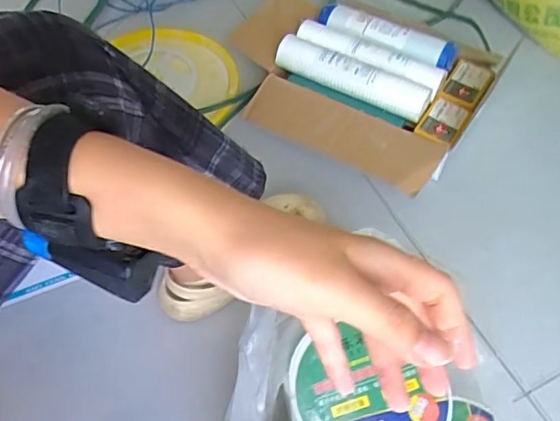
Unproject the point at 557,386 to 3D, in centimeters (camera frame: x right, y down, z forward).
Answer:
(35.0, 22.1, 64.5)

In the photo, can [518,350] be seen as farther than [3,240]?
Yes

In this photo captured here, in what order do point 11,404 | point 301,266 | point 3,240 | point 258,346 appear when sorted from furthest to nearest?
point 11,404 > point 258,346 > point 3,240 > point 301,266

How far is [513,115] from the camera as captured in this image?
96.4cm

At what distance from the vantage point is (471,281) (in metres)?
0.717

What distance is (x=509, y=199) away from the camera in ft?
2.706

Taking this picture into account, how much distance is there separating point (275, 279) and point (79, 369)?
1.950 ft

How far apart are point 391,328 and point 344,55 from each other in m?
0.715

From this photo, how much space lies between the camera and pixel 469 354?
23.6cm

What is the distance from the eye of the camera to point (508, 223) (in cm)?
79.7

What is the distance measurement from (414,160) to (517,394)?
1.143 ft

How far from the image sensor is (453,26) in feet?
3.518

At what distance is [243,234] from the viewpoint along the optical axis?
0.677 ft

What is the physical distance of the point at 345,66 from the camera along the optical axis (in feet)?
2.731

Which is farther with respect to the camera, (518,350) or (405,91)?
(405,91)

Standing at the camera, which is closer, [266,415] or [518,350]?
[266,415]

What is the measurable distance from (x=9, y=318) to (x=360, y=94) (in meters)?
0.622

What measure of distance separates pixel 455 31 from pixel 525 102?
8.49 inches

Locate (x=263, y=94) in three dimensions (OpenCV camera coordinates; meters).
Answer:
(-0.028, -0.195, 0.860)

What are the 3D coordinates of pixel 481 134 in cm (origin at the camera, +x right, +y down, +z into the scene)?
(36.2, -13.7, 91.8)

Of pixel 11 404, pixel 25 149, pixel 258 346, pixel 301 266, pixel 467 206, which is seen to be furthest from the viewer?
pixel 467 206

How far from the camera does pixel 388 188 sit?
76.0 centimetres

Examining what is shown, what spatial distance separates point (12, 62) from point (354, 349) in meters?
0.325
